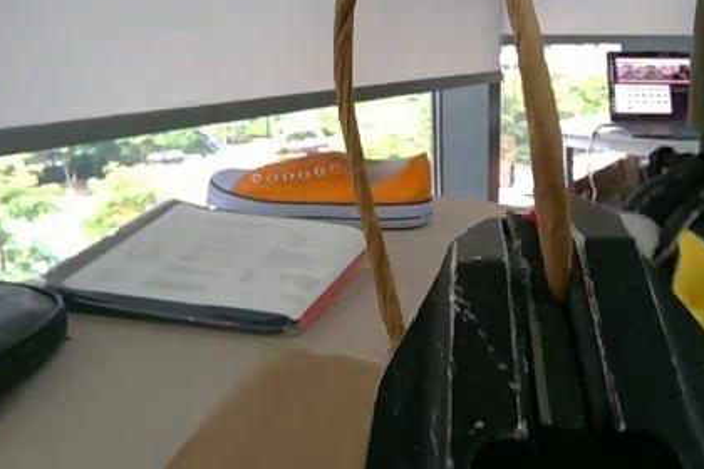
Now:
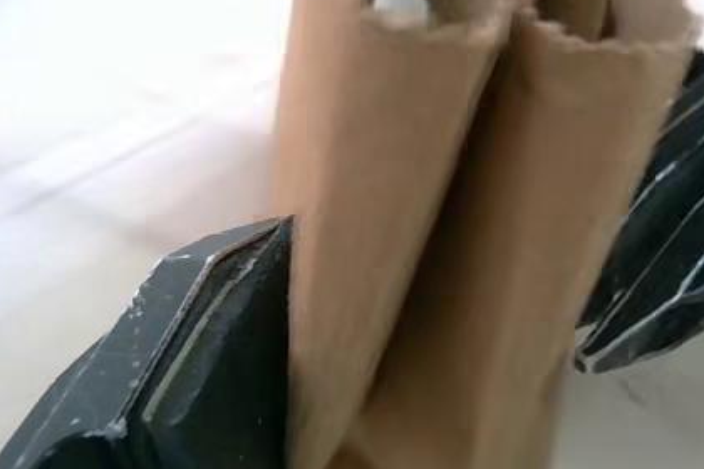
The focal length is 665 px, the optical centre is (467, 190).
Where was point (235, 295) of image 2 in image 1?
on the gripper
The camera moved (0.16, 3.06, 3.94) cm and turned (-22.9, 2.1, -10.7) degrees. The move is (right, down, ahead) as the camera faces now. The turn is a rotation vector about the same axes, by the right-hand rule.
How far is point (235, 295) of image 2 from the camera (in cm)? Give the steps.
Same point in image 1: it moves with the camera, so can't triangulate
Depth by eye ≈ 6.8 cm
